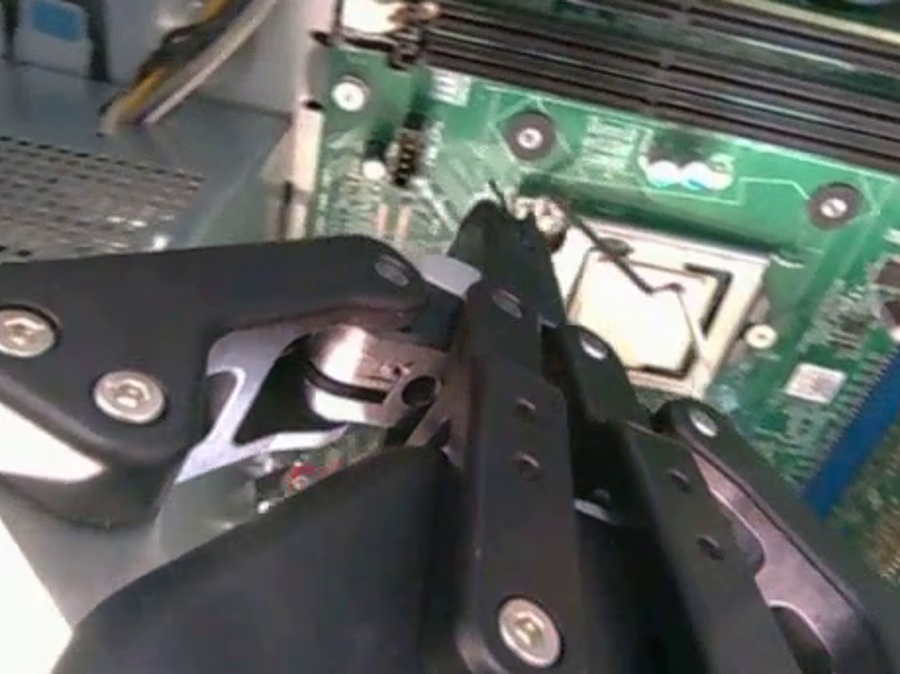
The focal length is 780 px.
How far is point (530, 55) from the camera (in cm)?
17.1
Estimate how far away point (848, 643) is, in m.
0.094
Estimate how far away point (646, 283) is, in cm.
19.7
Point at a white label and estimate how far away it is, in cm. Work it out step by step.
Position in the image: (814, 383)
Endpoints: (791, 378), (839, 390)
Apparent span = sqrt((839 - 791)**2 + (390 - 378)**2) = 49 px
True span ~ 1.4 cm
Depth = focal length * true span / apparent span = 780 * 1.4 / 49 = 22.3 cm
